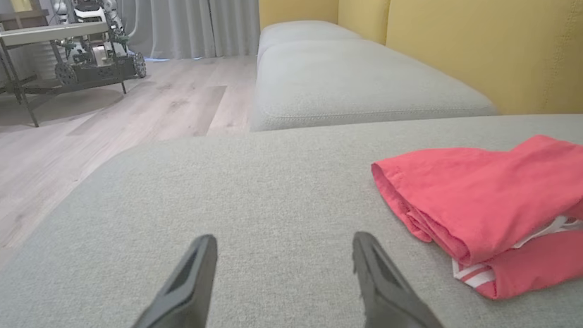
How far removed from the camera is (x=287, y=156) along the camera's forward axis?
1.490ft

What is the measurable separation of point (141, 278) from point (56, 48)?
297.0cm

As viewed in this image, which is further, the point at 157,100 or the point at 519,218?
the point at 157,100

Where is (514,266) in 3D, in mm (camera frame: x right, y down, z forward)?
(164, 75, 251)

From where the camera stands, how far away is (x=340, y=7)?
8.685ft

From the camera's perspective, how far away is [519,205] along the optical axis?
25.4cm

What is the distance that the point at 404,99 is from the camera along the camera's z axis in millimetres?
793

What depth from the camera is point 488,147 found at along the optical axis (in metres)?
0.44

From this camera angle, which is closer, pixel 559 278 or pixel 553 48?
pixel 559 278

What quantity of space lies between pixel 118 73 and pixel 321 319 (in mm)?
2752

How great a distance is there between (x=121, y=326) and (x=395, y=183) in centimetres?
26.5

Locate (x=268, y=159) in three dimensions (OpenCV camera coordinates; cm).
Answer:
(-3.1, -0.6, 45.5)

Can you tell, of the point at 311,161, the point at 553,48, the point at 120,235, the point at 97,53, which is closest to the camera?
the point at 120,235

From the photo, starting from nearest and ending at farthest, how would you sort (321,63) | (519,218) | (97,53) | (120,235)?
(519,218) < (120,235) < (321,63) < (97,53)

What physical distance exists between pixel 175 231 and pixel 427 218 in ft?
0.75

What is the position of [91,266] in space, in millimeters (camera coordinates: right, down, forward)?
(-178, 91, 294)

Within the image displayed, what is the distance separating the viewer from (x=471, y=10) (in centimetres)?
96.0

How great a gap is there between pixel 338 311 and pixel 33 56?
3482mm

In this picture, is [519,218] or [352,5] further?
[352,5]

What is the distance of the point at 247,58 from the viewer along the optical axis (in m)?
3.34

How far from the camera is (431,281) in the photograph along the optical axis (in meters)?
0.26

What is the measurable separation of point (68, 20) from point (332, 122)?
101.19 inches

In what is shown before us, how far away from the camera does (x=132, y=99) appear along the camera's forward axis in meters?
2.26
